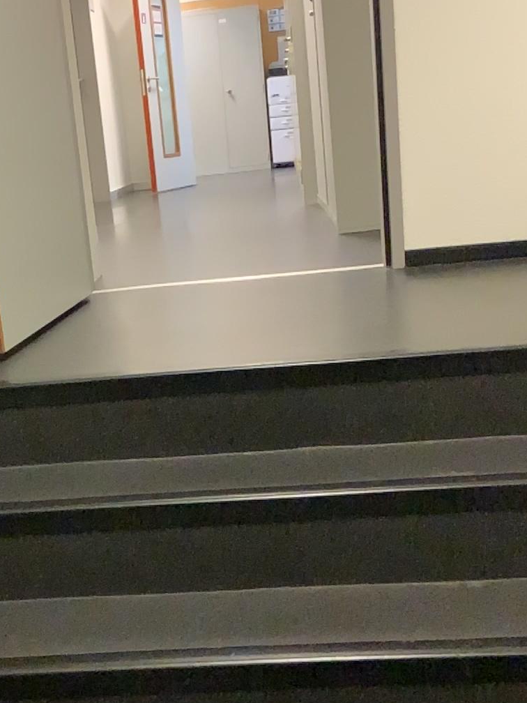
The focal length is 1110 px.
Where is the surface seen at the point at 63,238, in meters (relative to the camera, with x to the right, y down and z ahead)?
(-0.54, -0.31, 2.97)

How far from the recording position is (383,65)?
3114 mm

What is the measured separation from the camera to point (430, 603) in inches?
70.5

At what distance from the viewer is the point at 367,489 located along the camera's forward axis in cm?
192

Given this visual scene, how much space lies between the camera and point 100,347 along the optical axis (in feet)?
8.08

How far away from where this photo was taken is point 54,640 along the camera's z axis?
1762mm

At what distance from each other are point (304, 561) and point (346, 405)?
0.37 meters

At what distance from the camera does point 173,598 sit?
1.86m

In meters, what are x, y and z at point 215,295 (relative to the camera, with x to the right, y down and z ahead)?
(-0.13, -0.15, 3.03)

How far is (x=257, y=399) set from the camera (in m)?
2.14

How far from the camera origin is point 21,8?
2780mm

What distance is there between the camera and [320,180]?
4.83 m

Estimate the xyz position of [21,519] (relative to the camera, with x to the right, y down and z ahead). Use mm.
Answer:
(-423, 296, 1918)
